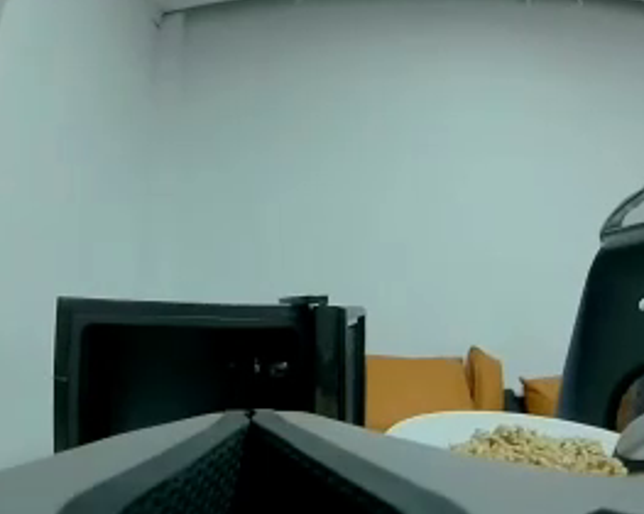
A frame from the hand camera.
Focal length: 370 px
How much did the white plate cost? The photo can't tell me its price.
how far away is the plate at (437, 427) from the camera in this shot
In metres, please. 0.20 m
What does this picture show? A robot or gripper camera looks past grey parts at its lower edge towards an open black box-like appliance, a white plate of pale, crumbly-looking food and orange cushions against a plain pale wall.
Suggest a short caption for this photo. Open black appliance beside a plate of food
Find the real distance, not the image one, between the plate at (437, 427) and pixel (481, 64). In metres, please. 2.01 m
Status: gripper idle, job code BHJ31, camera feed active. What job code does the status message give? BHJ31
